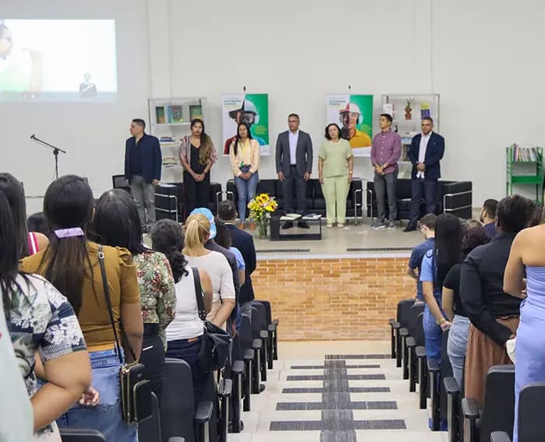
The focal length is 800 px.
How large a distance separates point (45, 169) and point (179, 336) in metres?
10.7

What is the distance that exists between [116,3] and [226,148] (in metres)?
3.03

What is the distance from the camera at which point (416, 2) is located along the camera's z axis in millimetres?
13133

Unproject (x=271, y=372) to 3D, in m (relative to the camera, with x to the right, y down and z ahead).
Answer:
(-0.01, 1.33, 7.00)

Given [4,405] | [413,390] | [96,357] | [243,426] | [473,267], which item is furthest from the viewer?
[413,390]

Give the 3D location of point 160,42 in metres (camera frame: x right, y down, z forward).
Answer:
(-1.86, -2.97, 13.30)

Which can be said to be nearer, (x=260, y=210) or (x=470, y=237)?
(x=470, y=237)

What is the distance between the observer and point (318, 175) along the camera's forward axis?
13367mm

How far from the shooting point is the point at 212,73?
43.9ft

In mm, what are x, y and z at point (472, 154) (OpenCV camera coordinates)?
(3342, -1114, 13375)

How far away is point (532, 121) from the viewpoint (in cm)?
1327

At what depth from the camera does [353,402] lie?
211 inches

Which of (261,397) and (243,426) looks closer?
(243,426)

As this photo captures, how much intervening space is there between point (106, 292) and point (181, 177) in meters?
11.3

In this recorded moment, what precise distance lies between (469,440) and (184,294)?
1352 mm

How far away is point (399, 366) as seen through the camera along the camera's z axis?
22.9ft

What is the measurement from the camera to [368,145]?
43.1 feet

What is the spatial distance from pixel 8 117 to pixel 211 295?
1079cm

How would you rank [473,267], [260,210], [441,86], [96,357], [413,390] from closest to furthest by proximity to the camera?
[96,357] < [473,267] < [413,390] < [260,210] < [441,86]

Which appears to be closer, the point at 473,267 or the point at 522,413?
the point at 522,413

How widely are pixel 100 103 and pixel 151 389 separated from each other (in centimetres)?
1121

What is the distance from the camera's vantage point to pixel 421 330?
5.42 m

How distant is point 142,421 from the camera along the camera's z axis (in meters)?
2.87
